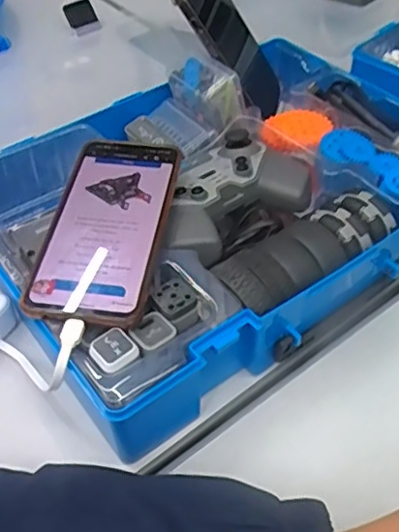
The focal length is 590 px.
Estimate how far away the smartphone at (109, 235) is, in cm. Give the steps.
Edge pixels: (131, 142), (86, 322)
True size across the line of sight ≈ 12.6 cm
Apparent size = √((131 - 86)² + (322 - 142)²) = 186 px
Distance from the camera = focal length · true size / apparent size = 590 · 12.6 / 186 = 40.0 cm
